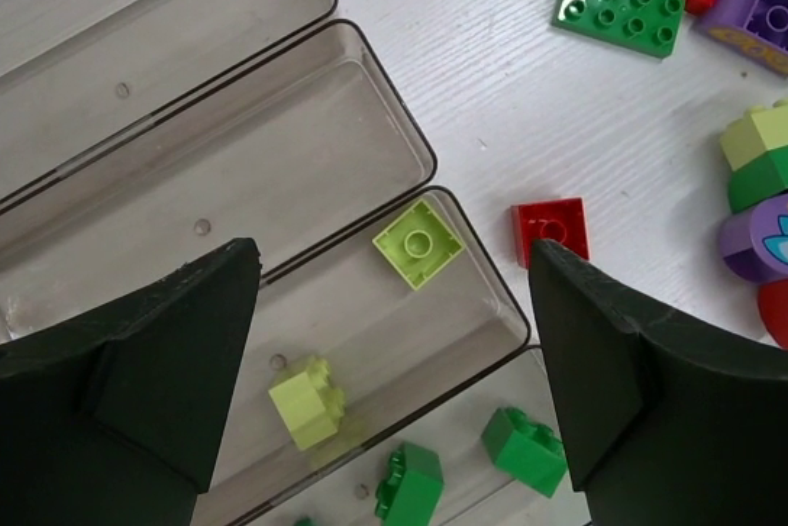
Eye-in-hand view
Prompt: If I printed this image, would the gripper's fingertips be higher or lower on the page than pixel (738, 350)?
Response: higher

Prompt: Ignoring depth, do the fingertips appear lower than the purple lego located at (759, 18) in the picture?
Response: yes

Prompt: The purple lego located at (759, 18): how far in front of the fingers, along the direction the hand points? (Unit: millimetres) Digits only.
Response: 166

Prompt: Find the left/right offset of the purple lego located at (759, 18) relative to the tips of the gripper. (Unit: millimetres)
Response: 184 right

